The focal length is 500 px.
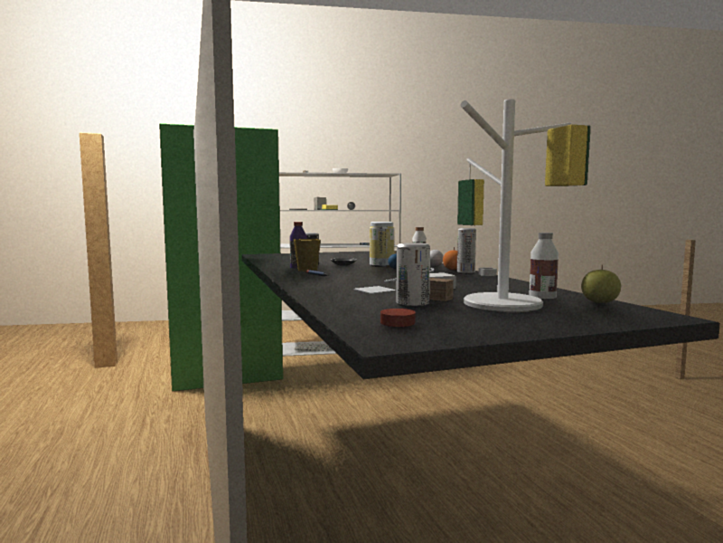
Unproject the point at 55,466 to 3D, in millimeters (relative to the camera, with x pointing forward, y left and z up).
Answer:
(1773, 1078, -686)

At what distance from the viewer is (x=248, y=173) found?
8.183 feet

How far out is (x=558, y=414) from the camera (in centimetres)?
221.8

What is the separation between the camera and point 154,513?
1.499 m

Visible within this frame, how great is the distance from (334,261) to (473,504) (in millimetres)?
880

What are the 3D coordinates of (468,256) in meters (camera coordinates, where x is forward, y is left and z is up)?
(1.481, -0.315, 0.044)

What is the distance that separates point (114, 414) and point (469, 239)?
5.733 ft

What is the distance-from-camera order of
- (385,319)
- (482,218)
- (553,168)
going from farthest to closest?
1. (482,218)
2. (553,168)
3. (385,319)

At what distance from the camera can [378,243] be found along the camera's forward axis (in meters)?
1.660

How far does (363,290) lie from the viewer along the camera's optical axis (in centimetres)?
116.8

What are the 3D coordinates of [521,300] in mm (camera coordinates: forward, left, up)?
(987, -315, -56)

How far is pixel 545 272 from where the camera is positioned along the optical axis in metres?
1.072

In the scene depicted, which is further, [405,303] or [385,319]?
[405,303]

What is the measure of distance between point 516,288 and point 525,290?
0.031 meters

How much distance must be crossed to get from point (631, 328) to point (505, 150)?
0.391 meters

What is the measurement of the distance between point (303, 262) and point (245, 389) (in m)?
1.228

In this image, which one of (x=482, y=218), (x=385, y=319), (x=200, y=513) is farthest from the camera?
(x=200, y=513)

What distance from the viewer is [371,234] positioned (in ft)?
5.486

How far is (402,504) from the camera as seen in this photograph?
1545 mm

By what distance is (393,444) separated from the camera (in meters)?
1.937

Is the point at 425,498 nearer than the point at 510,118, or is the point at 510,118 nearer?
the point at 510,118

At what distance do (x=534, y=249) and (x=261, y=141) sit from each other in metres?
1.760

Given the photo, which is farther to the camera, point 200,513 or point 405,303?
point 200,513
